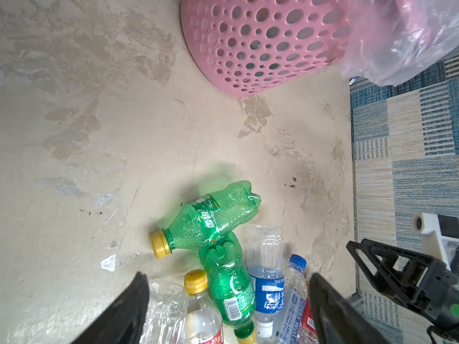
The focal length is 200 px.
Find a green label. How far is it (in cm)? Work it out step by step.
Position in the image: (205, 205)
Opposite edges: (201, 197), (217, 232)
Size in the image = √((217 − 201)² + (232 − 197)²) = 38 px
True size ≈ 4.9 cm
Distance from the camera = focal length × true size ÷ size in the image = 200 × 4.9 ÷ 38 = 25.8 cm
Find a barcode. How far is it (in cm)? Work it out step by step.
Position in the image: (231, 303)
Opposite edges: (229, 298), (236, 320)
Size in the image = √((236 − 229)² + (320 − 298)²) = 23 px
True size ≈ 3.1 cm
Distance from the camera = focal length × true size ÷ size in the image = 200 × 3.1 ÷ 23 = 27.0 cm
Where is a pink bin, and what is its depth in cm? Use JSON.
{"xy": [258, 42], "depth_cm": 24.4}
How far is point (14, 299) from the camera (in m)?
0.183
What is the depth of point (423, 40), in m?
0.165
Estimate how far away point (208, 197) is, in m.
0.277
